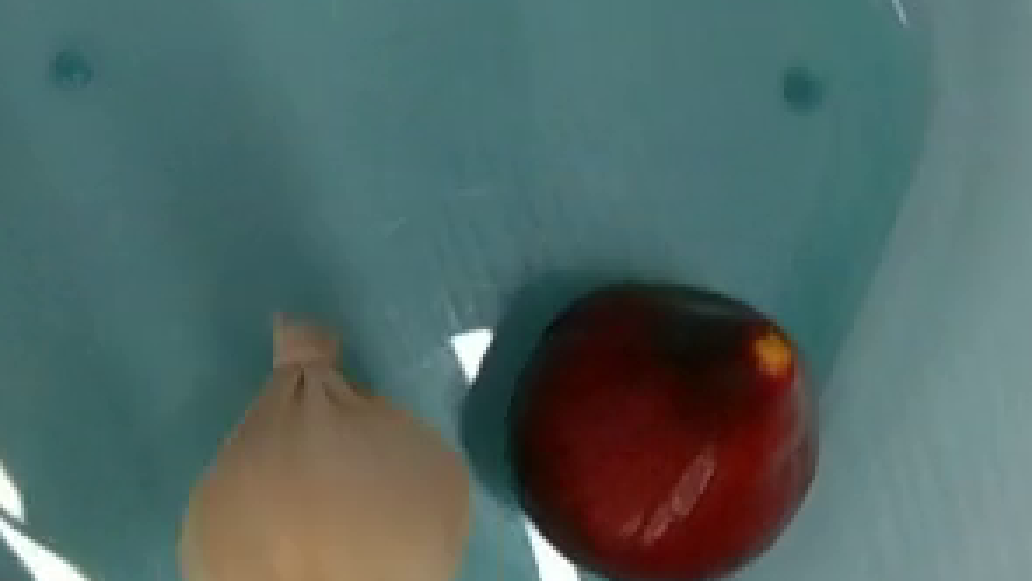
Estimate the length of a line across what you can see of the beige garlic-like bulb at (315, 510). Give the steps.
Actual size ≈ 4.5 cm
Opposite edges: (216, 462), (454, 579)
Size in pixels = √((454 - 216)² + (579 - 462)²) = 265 px
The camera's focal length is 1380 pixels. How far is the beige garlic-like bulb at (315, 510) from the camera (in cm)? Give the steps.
Depth = focal length · actual size / size in pixels = 1380 · 4.5 / 265 = 23.4 cm
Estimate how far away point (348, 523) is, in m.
0.226
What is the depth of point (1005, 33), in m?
0.246
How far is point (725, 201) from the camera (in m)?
0.256
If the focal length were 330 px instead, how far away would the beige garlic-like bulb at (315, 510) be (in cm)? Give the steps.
Depth = focal length · actual size / size in pixels = 330 · 4.5 / 265 = 5.6 cm
